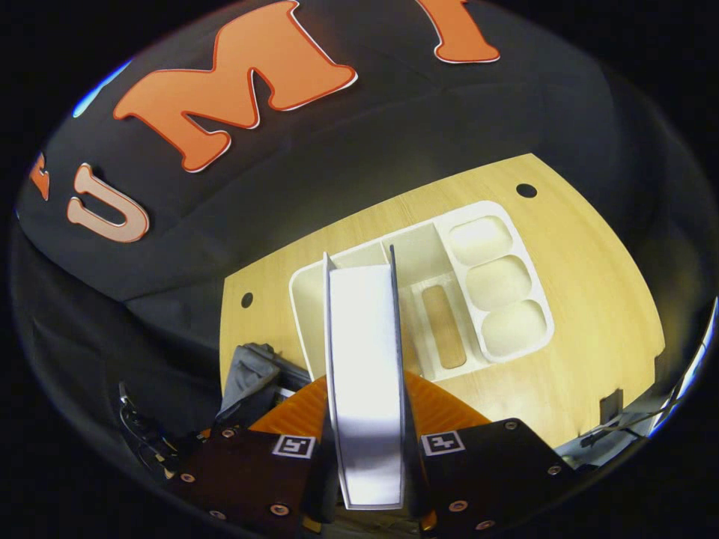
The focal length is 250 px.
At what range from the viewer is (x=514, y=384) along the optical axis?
30.2 centimetres

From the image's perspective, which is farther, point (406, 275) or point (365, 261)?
point (406, 275)

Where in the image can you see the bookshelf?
(471, 292)

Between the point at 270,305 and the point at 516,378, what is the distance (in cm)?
62.2

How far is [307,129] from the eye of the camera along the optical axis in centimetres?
36.0

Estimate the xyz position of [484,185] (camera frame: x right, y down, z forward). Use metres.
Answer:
(0.319, -0.248, 0.524)

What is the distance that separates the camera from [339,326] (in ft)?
0.39

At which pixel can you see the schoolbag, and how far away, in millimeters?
[250,374], 498 millimeters

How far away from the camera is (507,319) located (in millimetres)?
249

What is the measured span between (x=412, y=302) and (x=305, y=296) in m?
0.21

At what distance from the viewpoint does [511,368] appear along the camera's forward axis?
1.050 feet

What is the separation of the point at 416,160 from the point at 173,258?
2.487 feet

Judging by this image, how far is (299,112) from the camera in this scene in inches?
12.54

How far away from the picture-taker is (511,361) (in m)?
0.33

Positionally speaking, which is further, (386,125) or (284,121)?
(386,125)

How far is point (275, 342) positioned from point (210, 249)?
1.195 ft

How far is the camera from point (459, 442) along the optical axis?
2.20 inches

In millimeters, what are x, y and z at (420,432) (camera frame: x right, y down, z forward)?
(24, 71, 71)
